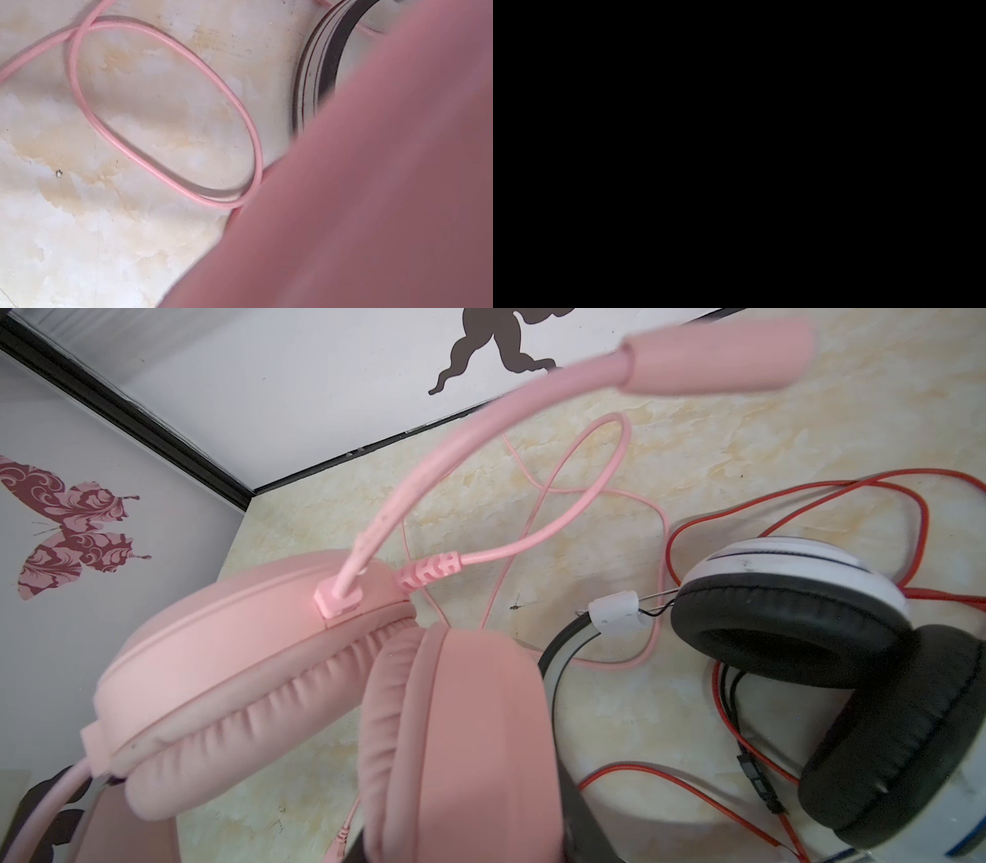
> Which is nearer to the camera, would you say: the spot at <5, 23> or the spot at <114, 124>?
the spot at <5, 23>
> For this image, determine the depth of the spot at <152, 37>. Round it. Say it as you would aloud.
nine inches
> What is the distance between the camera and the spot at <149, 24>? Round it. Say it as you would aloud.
nine inches
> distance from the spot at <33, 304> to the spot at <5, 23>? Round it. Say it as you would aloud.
five inches
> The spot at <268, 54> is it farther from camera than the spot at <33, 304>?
yes
